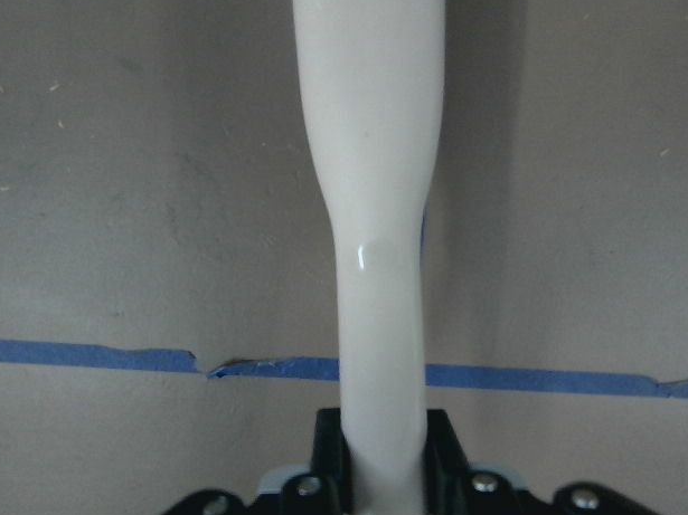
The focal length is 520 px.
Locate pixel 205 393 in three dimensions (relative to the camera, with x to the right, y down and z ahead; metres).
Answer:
(-0.058, 0.057, 0.217)

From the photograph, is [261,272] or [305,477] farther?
[261,272]

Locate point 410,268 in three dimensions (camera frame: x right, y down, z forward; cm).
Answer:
(1.8, 0.3, 13.8)

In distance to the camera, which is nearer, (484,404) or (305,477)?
(305,477)

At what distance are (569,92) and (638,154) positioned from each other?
3.6cm

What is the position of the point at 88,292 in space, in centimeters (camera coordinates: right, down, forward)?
(-10.2, 1.4, 20.7)

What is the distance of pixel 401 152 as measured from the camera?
134mm

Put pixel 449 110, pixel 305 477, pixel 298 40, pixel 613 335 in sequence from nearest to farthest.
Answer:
pixel 305 477
pixel 298 40
pixel 449 110
pixel 613 335

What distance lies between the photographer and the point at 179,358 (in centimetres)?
21.3

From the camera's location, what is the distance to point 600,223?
0.660 ft

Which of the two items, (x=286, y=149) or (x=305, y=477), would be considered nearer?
(x=305, y=477)

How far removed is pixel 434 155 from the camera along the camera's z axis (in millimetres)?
143

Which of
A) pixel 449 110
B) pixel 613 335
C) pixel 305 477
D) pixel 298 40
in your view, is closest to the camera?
pixel 305 477

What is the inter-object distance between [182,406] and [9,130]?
0.13 metres

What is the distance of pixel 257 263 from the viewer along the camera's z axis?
20.4cm

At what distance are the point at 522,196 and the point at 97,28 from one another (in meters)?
0.17

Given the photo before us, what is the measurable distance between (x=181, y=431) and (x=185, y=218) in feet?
0.30

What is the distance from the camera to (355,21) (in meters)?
0.13

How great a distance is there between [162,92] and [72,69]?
0.03 meters

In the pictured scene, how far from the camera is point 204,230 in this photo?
0.20 m

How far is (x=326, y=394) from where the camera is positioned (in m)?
0.22

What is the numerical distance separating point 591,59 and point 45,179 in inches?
8.16

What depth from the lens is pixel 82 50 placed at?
0.19 metres
